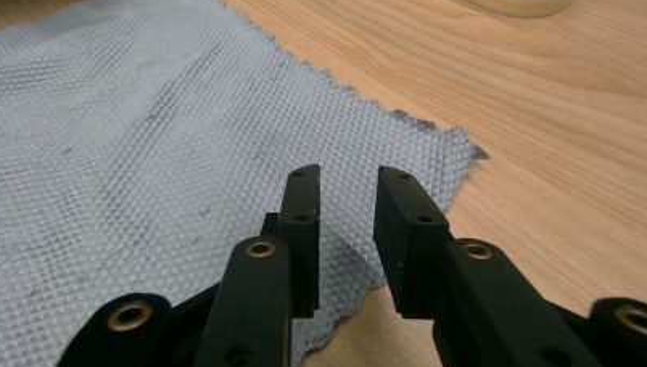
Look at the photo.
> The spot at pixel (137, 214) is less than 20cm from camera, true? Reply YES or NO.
YES.
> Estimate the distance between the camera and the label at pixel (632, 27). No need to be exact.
Label not visible.
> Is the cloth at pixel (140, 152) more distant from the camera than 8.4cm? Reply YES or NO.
YES.
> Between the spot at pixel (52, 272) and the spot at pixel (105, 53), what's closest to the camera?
The spot at pixel (52, 272).
